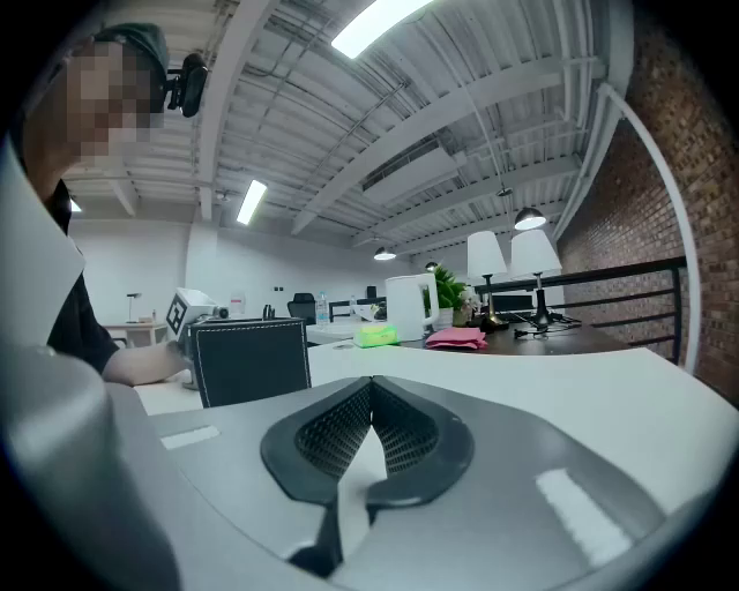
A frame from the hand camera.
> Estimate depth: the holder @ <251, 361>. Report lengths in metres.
0.11 meters.
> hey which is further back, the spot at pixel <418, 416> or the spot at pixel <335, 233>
The spot at pixel <335, 233>.
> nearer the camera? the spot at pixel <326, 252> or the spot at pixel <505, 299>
The spot at pixel <505, 299>.
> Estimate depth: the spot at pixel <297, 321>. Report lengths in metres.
0.13 meters.
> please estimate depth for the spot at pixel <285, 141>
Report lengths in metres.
1.72 meters.
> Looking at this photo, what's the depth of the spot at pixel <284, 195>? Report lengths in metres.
2.81 meters.
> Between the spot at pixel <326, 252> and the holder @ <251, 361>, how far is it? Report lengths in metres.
4.37 meters.
